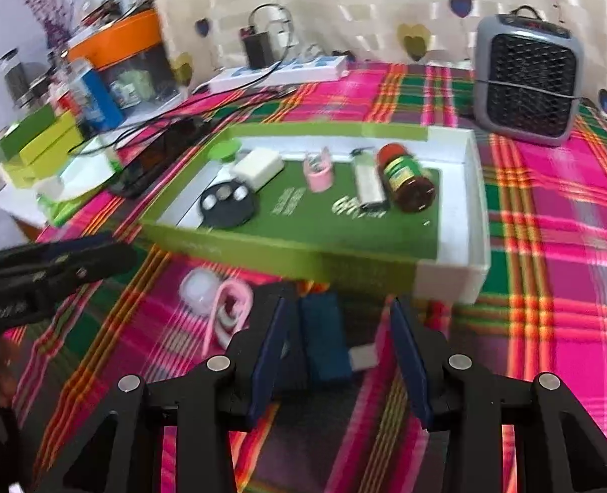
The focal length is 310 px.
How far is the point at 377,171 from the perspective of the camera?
23.8cm

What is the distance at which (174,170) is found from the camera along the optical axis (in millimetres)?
334

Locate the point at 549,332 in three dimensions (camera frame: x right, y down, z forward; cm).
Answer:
(13.8, 5.3, 13.0)

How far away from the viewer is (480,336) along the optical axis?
0.472ft

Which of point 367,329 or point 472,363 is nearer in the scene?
point 472,363

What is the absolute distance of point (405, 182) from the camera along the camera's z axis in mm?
195

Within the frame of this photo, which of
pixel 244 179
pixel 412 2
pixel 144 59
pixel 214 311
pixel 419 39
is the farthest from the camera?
pixel 144 59

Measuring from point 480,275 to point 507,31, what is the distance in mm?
229

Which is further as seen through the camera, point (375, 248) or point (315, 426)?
point (375, 248)

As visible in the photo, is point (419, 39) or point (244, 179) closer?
point (244, 179)

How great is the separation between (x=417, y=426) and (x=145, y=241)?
25.4 cm

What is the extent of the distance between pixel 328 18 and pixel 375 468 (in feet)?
1.986

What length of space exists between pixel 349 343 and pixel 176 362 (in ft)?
0.349

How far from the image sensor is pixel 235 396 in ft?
0.239

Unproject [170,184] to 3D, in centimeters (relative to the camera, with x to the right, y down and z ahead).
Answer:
(-11.4, -5.0, 24.2)

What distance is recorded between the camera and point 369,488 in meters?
0.108

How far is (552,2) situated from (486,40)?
31.0 cm

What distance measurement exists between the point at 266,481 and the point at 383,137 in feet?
0.863

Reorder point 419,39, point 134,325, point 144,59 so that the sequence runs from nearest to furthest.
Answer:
point 134,325 < point 419,39 < point 144,59

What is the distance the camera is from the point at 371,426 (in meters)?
0.129

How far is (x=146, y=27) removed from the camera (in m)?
0.423

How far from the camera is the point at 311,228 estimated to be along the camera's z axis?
0.731ft

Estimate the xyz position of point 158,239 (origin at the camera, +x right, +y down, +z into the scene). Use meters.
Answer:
(-0.115, -0.004, 0.226)
